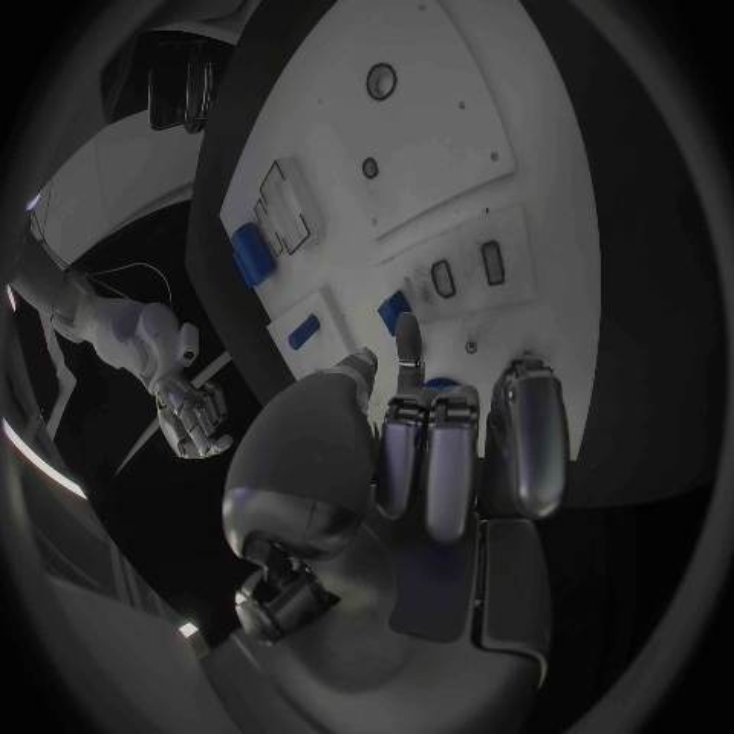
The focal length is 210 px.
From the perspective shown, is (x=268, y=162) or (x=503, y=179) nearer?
(x=503, y=179)

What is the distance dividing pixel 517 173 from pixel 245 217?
292 mm

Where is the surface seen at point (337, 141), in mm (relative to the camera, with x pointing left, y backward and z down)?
(26, -121, -139)

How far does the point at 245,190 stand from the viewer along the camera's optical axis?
19.3 cm

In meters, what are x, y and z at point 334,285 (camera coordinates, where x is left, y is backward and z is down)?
(0.038, -0.205, -0.069)

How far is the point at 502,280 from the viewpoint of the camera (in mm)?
117

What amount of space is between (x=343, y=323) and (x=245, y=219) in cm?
17.9

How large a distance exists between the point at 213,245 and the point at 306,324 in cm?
29.2

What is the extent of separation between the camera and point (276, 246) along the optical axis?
202 mm

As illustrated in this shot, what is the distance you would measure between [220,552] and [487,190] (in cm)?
137.8

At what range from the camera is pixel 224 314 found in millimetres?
418

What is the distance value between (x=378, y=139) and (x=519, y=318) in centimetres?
14.3

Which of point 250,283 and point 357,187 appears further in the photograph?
point 250,283

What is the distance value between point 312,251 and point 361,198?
80 millimetres

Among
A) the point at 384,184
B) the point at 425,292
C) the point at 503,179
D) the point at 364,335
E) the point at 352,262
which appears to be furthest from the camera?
the point at 364,335

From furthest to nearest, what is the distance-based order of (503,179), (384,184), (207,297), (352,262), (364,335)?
(207,297) → (364,335) → (352,262) → (384,184) → (503,179)

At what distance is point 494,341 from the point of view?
149mm

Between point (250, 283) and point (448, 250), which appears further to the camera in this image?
point (250, 283)

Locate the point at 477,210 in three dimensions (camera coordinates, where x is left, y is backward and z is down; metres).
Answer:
(-0.070, -0.110, -0.083)

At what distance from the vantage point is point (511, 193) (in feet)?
0.305

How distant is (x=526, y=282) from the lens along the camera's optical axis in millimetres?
108

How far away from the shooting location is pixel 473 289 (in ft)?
0.431

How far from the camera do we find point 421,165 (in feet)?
0.349
